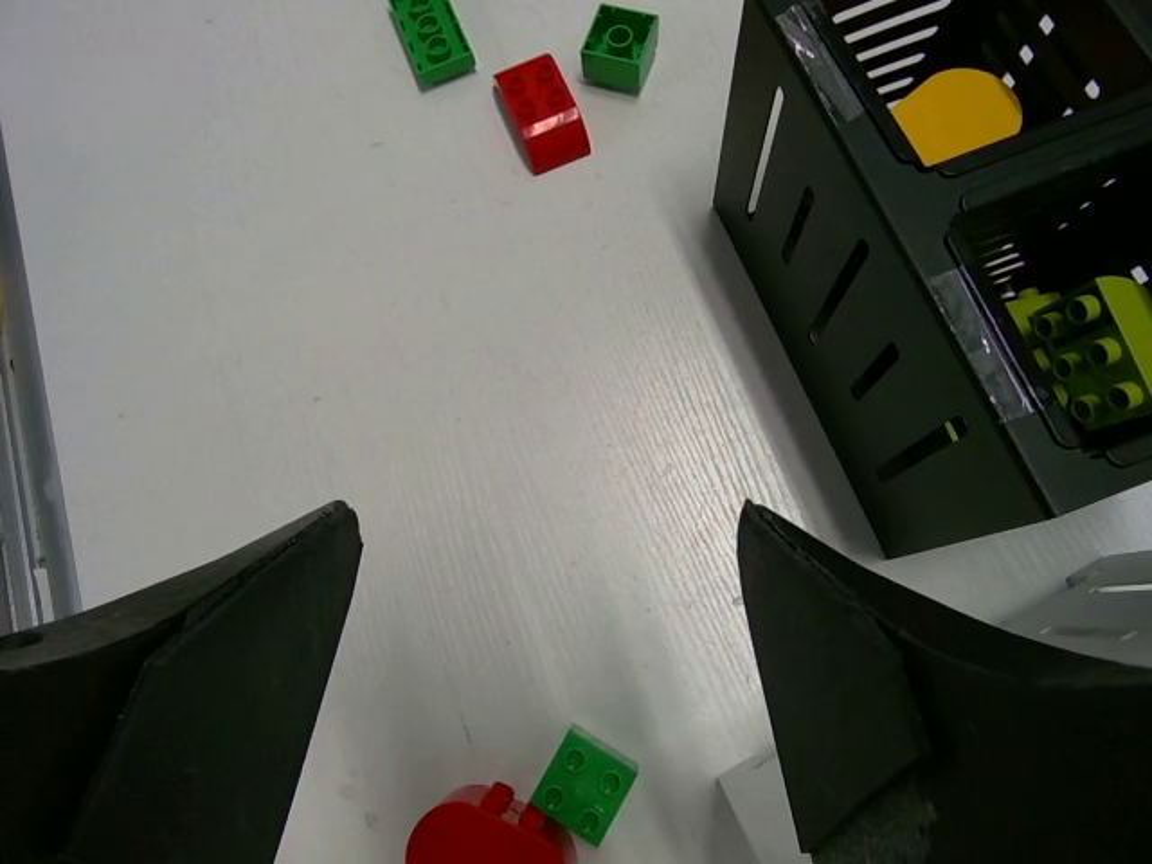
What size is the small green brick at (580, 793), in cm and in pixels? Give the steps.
Actual size ~ 3.3 cm
Opposite edges: (563, 824), (607, 746)
Size in the image = sqrt((607 - 563)**2 + (824 - 746)**2) = 90 px
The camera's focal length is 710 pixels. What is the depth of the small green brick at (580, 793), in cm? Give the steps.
Distance = focal length * actual size / size in the image = 710 * 3.3 / 90 = 26.0 cm
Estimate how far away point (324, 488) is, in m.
0.332
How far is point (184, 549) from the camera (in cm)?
33.1
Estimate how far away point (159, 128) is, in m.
0.395
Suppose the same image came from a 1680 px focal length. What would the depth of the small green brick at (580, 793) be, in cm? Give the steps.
Distance = focal length * actual size / size in the image = 1680 * 3.3 / 90 = 61.6 cm
